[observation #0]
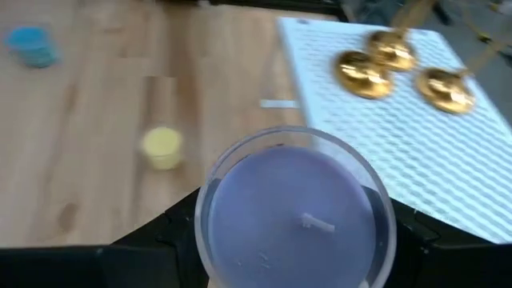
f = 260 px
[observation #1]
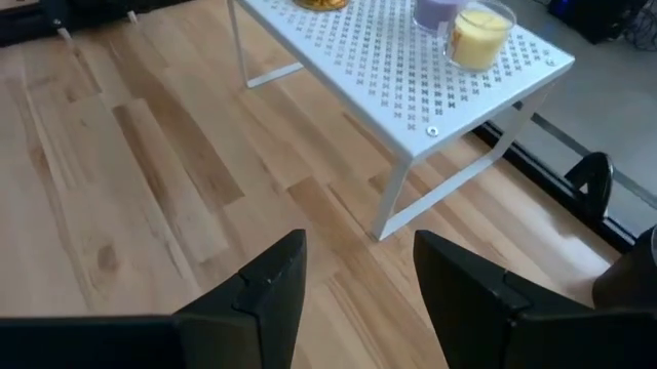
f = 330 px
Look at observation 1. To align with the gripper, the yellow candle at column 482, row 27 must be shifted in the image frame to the left.
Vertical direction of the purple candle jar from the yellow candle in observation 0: down
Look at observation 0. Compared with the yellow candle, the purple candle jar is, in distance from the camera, closer.
